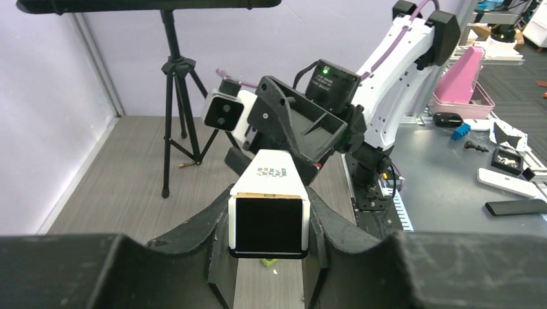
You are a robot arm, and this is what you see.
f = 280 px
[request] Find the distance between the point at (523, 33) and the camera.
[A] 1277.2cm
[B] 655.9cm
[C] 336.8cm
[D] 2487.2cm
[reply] [C]
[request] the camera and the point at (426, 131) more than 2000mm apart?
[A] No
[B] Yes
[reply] [A]
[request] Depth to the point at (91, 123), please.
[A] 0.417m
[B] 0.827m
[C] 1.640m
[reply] [B]
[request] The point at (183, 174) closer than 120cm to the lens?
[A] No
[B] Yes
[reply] [B]
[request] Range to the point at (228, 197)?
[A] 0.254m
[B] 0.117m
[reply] [B]
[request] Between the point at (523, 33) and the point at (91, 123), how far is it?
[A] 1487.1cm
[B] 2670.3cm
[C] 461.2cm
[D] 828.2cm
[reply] [C]
